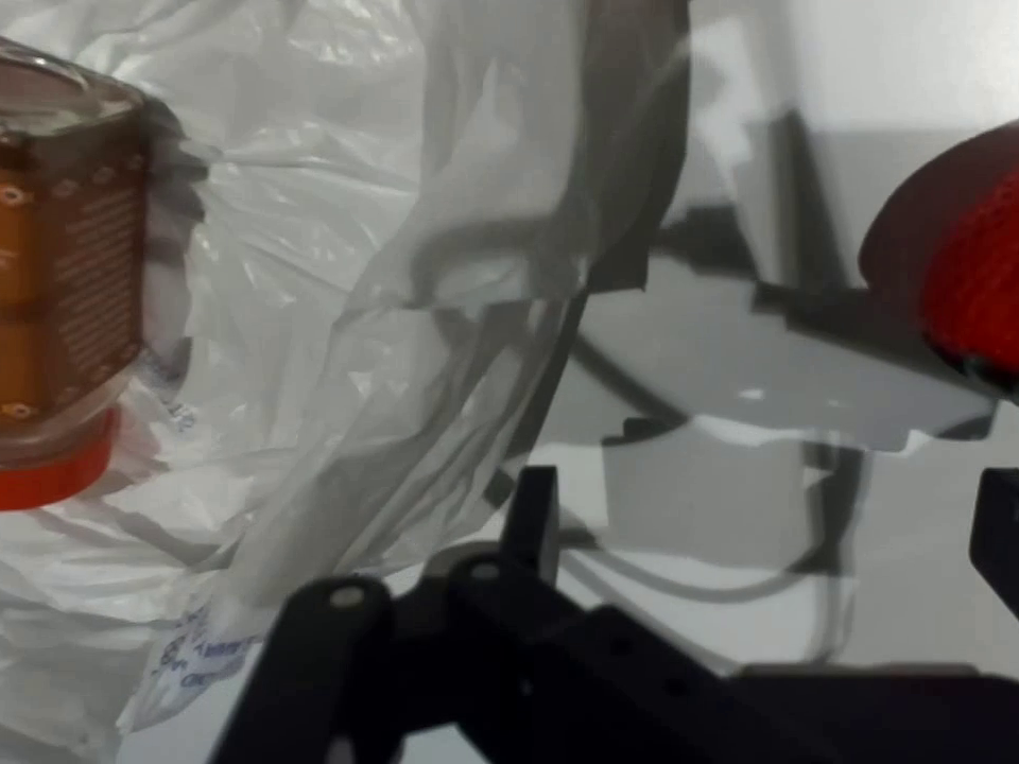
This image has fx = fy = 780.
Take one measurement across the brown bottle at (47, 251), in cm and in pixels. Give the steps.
Actual span ≈ 11.3 cm
Edges: (47, 54), (47, 504)
Span in the image = 504 − 54 = 450 px
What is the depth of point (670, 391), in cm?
20.2
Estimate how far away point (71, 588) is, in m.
0.217
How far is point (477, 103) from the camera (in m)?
0.135
